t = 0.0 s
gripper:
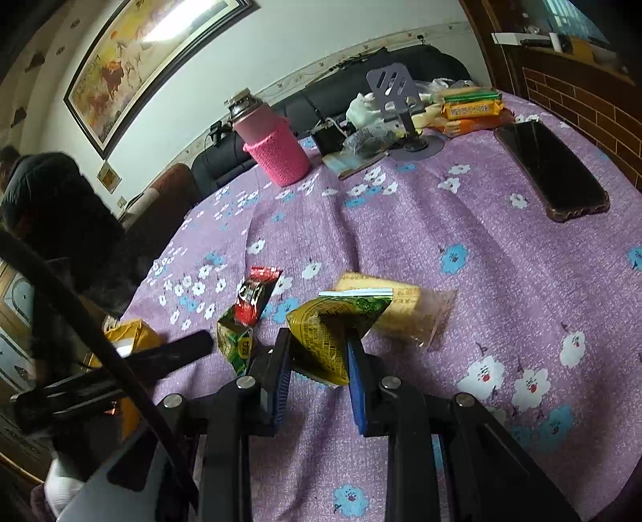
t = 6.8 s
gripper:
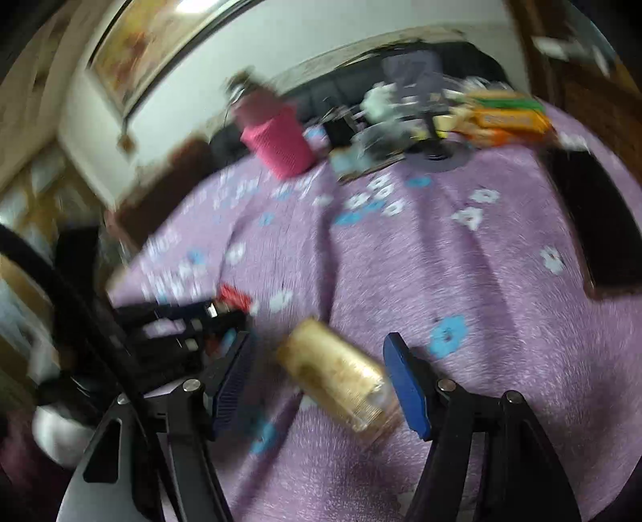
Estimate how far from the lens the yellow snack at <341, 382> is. Depth: 11.9 centimetres.
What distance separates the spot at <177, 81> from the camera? Maybe 118.6 centimetres.
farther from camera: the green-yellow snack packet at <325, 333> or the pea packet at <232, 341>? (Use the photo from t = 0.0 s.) The pea packet sits farther back.
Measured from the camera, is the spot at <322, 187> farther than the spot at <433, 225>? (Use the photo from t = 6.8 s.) Yes
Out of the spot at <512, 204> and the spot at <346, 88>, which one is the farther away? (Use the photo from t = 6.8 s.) My answer is the spot at <346, 88>.
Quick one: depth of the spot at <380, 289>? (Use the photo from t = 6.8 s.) It's roughly 15.5 centimetres from the lens.
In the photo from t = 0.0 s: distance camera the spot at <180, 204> Somewhere near 151.5 centimetres.
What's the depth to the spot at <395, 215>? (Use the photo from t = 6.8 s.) It's about 19.0 centimetres away.
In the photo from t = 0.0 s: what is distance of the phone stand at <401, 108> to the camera 25.0 centimetres.
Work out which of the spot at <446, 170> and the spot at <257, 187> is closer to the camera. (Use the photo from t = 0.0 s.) The spot at <446, 170>.
